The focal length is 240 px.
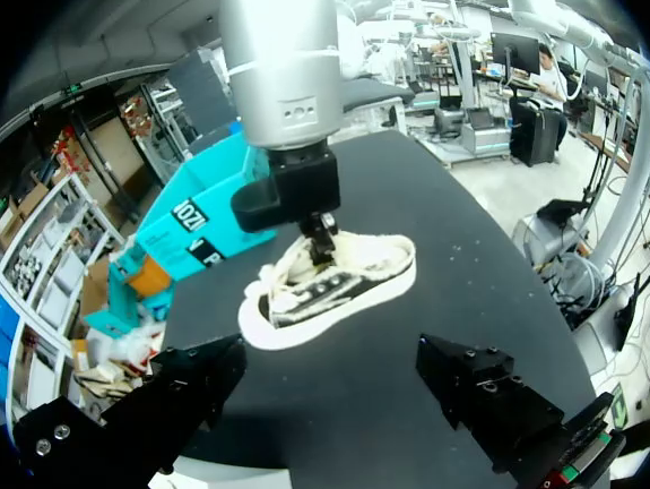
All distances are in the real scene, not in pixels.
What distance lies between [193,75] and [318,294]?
1.779 meters

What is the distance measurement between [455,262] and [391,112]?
127.8 cm

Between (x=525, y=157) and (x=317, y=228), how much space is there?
7.511 ft

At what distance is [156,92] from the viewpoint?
2.421m

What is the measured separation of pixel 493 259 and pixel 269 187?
332 mm

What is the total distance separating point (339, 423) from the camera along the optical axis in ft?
0.715

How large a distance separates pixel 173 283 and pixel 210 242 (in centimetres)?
126.6

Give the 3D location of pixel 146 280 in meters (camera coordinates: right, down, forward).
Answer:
(-1.209, 0.223, 1.273)

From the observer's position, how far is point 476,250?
32.0 centimetres

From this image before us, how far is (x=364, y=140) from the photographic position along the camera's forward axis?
28.01 inches

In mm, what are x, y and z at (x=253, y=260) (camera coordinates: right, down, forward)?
(-140, 31, 455)

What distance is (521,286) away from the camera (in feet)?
0.829

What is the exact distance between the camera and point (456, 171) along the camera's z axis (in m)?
1.654

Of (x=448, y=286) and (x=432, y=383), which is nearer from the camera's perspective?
(x=432, y=383)

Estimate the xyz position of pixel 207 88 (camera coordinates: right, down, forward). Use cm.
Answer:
(-82.8, -110.2, 127.0)

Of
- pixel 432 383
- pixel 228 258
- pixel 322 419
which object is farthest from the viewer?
pixel 228 258

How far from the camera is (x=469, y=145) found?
1621 mm

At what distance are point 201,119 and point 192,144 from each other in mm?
242

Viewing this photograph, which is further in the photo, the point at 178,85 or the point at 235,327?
the point at 178,85

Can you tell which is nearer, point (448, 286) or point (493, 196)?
point (448, 286)

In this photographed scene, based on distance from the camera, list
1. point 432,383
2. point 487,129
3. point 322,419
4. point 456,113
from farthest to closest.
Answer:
point 456,113, point 487,129, point 322,419, point 432,383

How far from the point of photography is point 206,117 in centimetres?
141.7

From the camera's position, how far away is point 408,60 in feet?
8.695
